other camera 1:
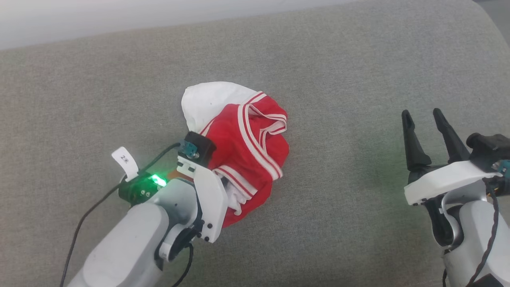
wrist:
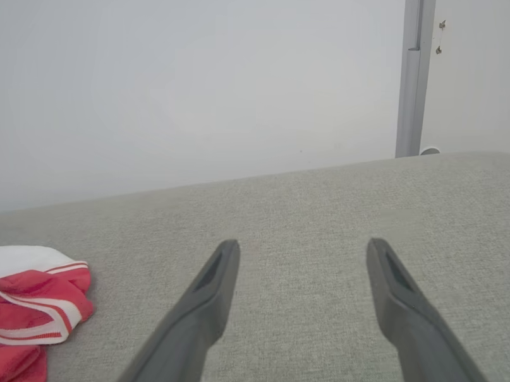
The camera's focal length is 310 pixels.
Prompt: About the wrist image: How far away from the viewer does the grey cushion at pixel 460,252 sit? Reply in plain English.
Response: The camera's distance to the grey cushion at pixel 460,252 comes out to 23 centimeters.

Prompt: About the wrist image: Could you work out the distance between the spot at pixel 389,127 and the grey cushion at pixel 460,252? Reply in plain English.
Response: Taking depth into account, the spot at pixel 389,127 and the grey cushion at pixel 460,252 are 35 centimeters apart.

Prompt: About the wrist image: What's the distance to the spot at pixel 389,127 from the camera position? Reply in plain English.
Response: Relative to the camera, the spot at pixel 389,127 sits at a depth of 53 centimeters.

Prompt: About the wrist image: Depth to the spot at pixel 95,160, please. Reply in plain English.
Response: The distance from the camera to the spot at pixel 95,160 is 58 centimeters.

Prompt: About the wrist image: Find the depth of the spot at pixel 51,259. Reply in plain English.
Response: The photo places the spot at pixel 51,259 at a depth of 31 centimeters.

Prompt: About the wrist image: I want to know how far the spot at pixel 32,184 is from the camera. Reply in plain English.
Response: The camera is separated from the spot at pixel 32,184 by 60 centimeters.

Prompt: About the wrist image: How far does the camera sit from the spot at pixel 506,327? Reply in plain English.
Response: The camera depth at the spot at pixel 506,327 is 18 centimeters.

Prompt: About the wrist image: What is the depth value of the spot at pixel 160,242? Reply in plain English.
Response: The camera depth at the spot at pixel 160,242 is 31 centimeters.

